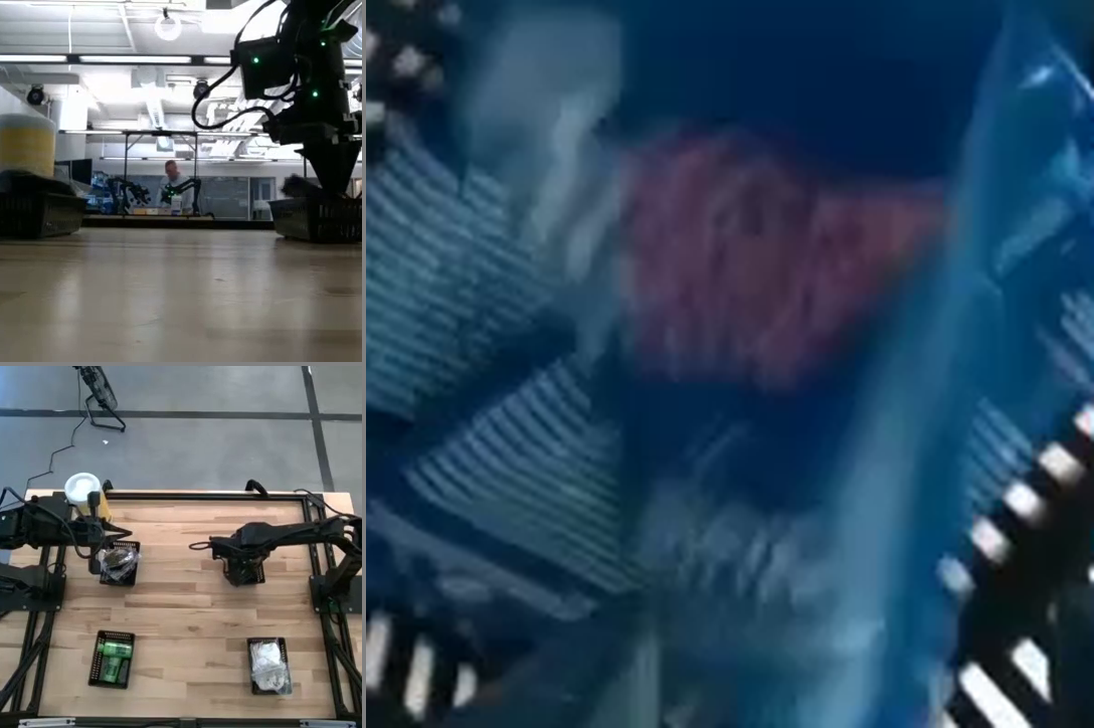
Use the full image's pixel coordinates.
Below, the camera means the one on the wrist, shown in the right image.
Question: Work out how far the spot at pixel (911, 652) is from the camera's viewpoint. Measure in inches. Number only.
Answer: 5.4

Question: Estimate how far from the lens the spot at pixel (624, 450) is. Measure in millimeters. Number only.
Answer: 128

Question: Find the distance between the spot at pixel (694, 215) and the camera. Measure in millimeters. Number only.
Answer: 119

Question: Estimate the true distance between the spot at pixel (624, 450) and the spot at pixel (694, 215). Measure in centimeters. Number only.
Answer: 2.7

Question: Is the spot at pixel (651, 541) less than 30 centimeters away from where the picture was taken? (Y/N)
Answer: Y.

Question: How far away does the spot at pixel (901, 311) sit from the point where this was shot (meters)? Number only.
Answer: 0.120

